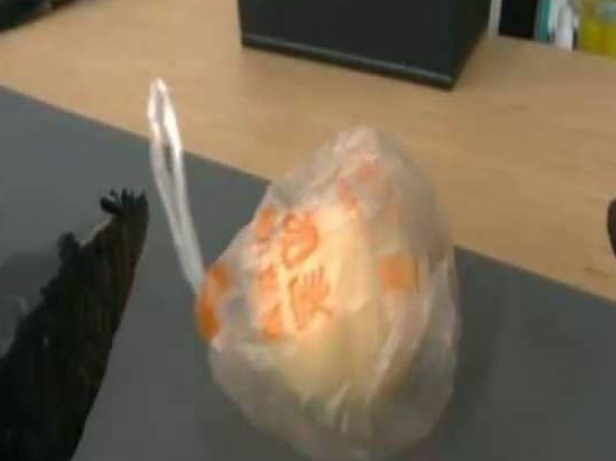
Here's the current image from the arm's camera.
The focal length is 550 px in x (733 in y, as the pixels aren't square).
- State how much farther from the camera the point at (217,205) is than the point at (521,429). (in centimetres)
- ~11.0 cm
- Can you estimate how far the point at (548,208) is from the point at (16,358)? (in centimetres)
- ~28.4 cm
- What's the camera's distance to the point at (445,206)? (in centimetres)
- ~30.9 cm
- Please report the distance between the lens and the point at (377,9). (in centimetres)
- ~42.3 cm
